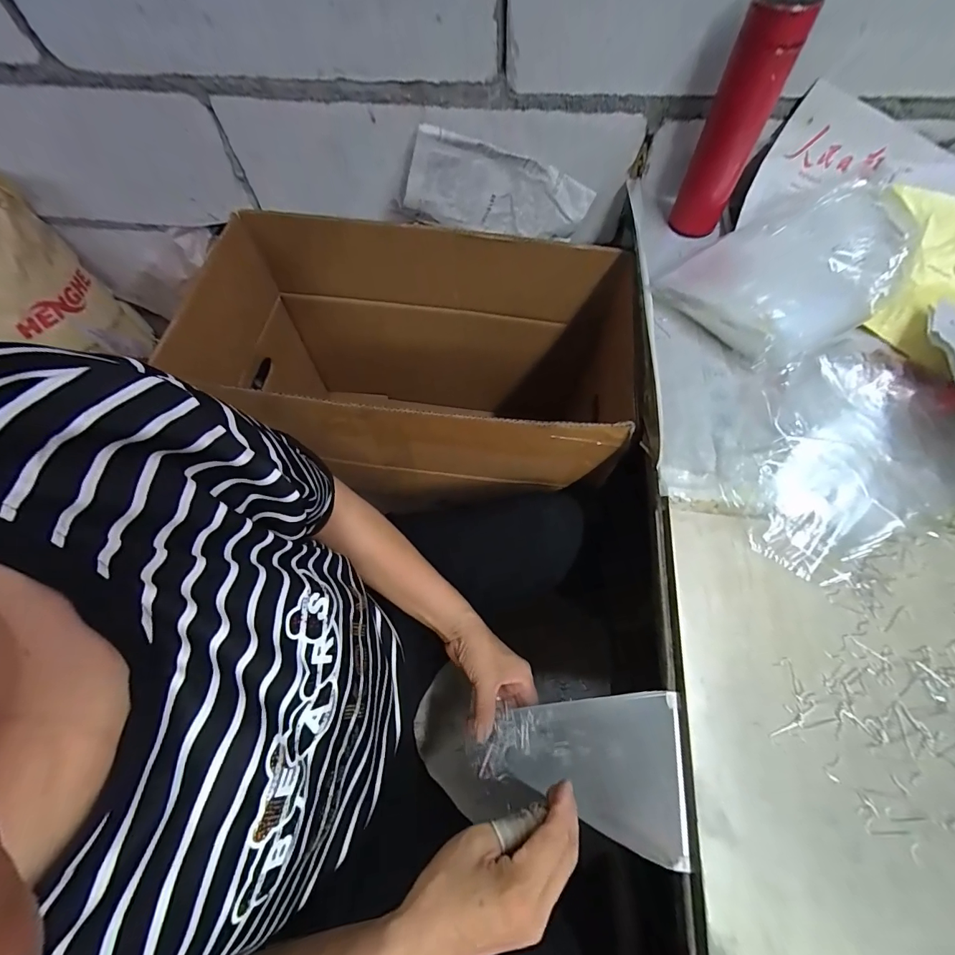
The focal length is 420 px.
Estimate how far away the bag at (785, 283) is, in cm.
49.6
